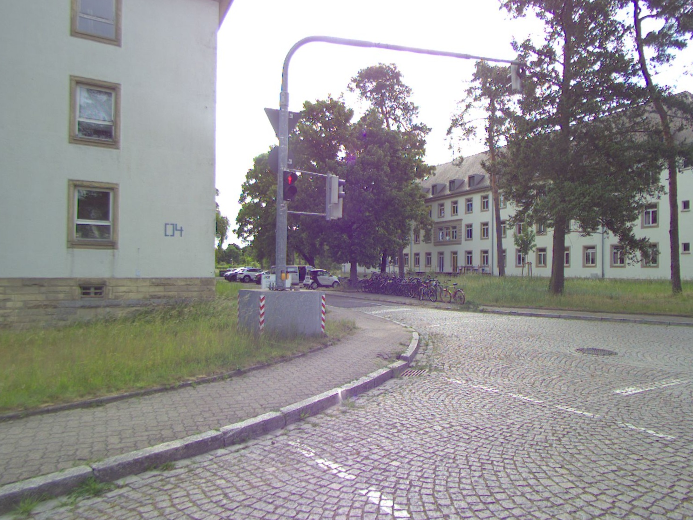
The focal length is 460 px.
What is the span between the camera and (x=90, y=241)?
1612 cm

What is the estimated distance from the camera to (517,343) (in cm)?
949

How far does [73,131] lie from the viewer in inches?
631

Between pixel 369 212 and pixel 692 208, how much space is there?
29162 mm

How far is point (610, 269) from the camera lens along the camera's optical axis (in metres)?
44.5

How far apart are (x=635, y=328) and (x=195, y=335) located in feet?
35.2

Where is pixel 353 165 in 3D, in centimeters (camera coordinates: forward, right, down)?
(2838, 48, -561)

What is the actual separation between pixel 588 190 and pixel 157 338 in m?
15.2

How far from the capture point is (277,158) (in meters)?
9.71

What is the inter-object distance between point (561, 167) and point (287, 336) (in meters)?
15.9

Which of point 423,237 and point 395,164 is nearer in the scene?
point 395,164

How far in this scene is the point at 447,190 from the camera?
6499 centimetres

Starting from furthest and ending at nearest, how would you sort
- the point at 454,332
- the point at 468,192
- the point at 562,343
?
the point at 468,192, the point at 454,332, the point at 562,343

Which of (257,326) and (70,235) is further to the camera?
(70,235)

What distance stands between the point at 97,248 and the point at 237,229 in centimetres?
4122

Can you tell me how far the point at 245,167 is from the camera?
59177 mm

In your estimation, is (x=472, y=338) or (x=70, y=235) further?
(x=70, y=235)

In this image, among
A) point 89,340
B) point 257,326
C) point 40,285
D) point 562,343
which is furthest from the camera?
point 40,285

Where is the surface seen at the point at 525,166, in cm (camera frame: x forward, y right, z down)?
(2029, 801, -400)

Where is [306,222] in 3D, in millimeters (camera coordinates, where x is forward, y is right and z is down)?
(29332, -2514, -2336)

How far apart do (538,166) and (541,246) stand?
34781 millimetres

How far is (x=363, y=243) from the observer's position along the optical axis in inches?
1220

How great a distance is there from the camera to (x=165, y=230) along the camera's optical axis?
17.3 meters
